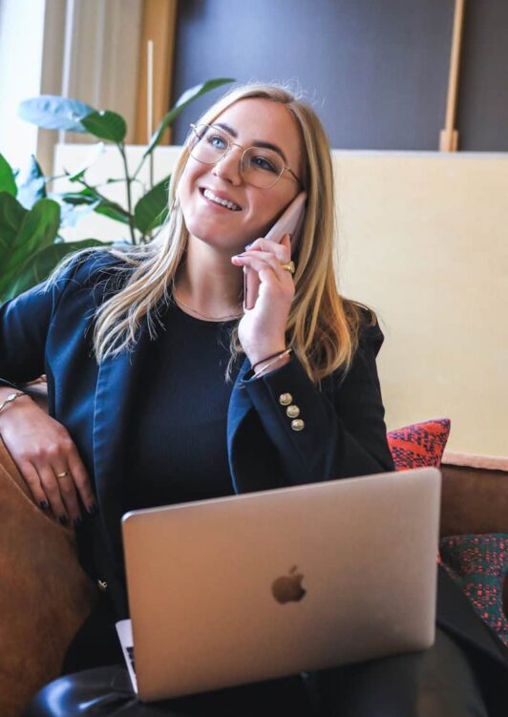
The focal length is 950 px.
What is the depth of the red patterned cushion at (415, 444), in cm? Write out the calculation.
Opposite edges: (387, 437), (448, 437)
Actual size ≈ 11.1 cm
Size in pixels = 448 − 387 = 61 px
Distance from the camera = focal length × actual size / size in pixels = 950 × 11.1 / 61 = 172.9 cm
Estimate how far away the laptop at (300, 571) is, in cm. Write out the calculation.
Opposite edges: (129, 608), (436, 559)
Actual size ≈ 32.4 cm
Size in pixels = √((436 − 129)² + (608 − 559)²) = 311 px
Distance from the camera = focal length × actual size / size in pixels = 950 × 32.4 / 311 = 99.0 cm
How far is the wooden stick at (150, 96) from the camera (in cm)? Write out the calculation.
Opposite edges: (150, 40), (150, 140)
Actual size ≈ 33.4 cm
Size in pixels = 140 − 40 = 100 px
Distance from the camera = focal length × actual size / size in pixels = 950 × 33.4 / 100 = 317.3 cm
